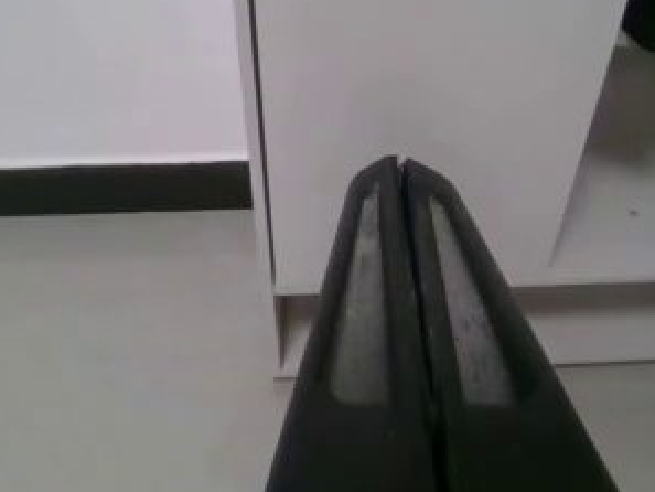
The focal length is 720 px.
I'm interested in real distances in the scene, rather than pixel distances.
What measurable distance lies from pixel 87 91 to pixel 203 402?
0.396 m

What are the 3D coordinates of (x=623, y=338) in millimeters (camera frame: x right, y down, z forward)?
(341, 107, 830)

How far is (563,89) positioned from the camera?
0.559 meters

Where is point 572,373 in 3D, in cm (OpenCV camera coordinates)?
(27.7, 14.5, 81.8)

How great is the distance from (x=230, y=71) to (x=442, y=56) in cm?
38.9

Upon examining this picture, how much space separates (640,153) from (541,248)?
0.251 meters

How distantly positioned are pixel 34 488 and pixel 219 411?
19.3 cm

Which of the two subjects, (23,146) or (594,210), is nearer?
(594,210)

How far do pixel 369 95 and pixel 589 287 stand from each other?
0.437 m

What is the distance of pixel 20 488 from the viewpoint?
72.0 cm

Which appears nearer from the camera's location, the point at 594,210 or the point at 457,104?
the point at 457,104

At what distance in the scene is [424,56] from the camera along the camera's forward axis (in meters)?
0.531

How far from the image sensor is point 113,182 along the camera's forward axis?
0.946 metres

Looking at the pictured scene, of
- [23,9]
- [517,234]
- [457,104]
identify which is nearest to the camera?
[457,104]

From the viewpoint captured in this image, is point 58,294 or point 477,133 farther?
point 58,294

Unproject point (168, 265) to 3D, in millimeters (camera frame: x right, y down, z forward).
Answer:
(-202, 25, 920)

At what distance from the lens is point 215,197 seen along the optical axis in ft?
3.187

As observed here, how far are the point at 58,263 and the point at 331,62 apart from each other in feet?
1.788

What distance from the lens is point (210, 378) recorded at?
81.0 cm

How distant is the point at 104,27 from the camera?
0.812 metres

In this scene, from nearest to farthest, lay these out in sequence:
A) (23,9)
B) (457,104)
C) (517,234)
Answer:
(457,104), (517,234), (23,9)

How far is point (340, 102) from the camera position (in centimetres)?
55.3

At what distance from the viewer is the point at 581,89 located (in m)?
0.557
